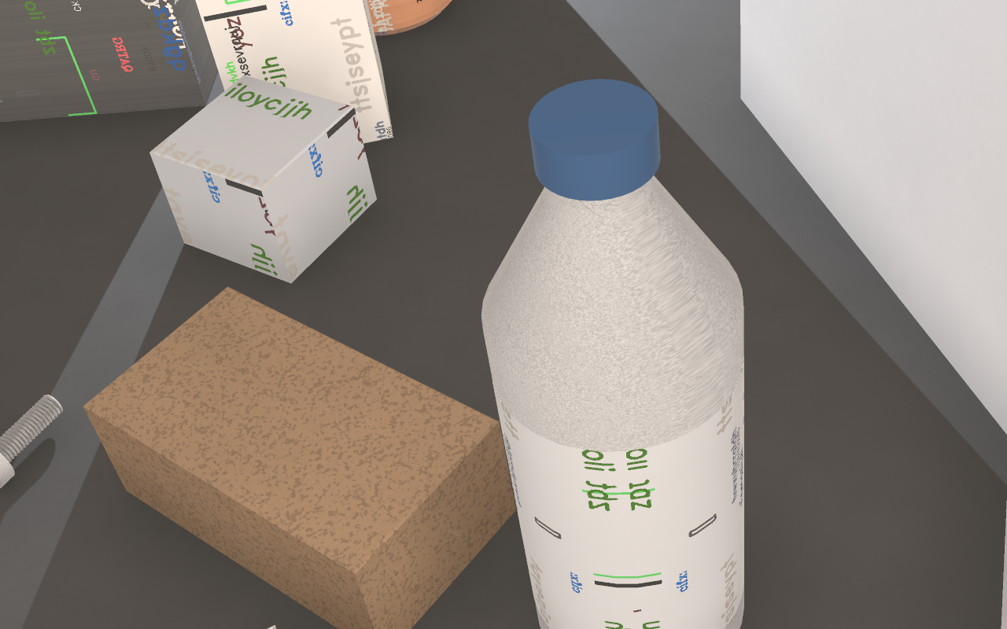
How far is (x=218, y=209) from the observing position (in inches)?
22.54

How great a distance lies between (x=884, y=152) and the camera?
502mm

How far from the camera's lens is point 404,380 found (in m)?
0.46

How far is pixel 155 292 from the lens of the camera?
23.15 inches

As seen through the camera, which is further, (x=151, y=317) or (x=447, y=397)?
(x=151, y=317)

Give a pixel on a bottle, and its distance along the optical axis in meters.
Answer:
(619, 380), 0.321 meters

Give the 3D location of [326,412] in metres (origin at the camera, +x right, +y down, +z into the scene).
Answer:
(-0.060, 0.033, 0.453)

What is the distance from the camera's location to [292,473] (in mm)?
435

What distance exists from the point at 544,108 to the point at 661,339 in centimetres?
6.2

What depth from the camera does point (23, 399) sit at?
1.800ft

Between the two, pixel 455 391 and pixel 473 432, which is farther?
pixel 455 391

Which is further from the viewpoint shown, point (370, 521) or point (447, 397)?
point (447, 397)

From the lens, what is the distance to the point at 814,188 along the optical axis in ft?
1.90

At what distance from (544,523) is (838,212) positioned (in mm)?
251

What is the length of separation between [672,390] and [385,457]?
0.14 meters

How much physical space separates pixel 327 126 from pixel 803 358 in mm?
222

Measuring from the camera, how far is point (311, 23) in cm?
60.0

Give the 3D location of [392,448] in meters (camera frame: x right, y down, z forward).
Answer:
(-0.037, 0.044, 0.438)
